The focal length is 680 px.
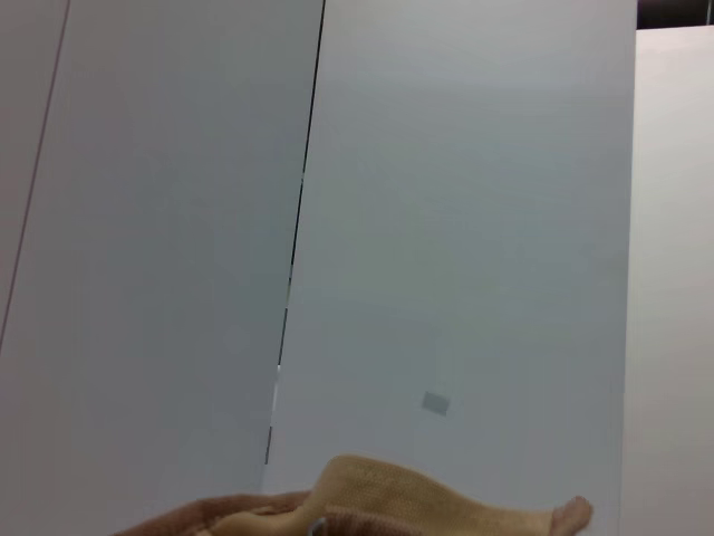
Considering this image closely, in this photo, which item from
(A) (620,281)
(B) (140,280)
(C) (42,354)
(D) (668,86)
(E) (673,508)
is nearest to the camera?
(C) (42,354)

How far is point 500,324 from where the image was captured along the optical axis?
0.805 meters

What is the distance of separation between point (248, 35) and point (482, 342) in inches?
17.52

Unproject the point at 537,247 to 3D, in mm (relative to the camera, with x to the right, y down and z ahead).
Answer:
(223, -28, 812)

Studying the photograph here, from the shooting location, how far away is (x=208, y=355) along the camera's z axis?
713 millimetres

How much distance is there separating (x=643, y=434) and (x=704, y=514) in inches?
9.74

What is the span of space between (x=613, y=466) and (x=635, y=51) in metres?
0.489

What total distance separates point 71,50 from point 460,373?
52.8 centimetres

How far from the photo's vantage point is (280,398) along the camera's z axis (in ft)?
2.780

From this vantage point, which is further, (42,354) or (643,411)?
(643,411)

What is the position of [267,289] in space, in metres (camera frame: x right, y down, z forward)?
(-0.099, 0.023, 0.819)

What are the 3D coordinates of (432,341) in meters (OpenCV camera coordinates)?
(0.100, 0.085, 0.820)

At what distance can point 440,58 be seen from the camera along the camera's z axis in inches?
35.00

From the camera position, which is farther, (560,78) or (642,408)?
(642,408)

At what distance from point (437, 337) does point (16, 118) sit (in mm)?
512

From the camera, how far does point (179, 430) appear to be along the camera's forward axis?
67.5 cm

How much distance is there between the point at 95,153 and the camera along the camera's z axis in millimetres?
562

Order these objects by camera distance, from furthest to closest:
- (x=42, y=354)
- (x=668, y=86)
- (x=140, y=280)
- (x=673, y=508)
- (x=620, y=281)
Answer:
(x=668, y=86), (x=673, y=508), (x=620, y=281), (x=140, y=280), (x=42, y=354)

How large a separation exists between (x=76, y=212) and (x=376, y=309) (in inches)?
15.78

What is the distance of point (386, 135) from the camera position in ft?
2.904

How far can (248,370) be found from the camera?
789 mm

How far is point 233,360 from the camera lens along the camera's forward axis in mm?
757
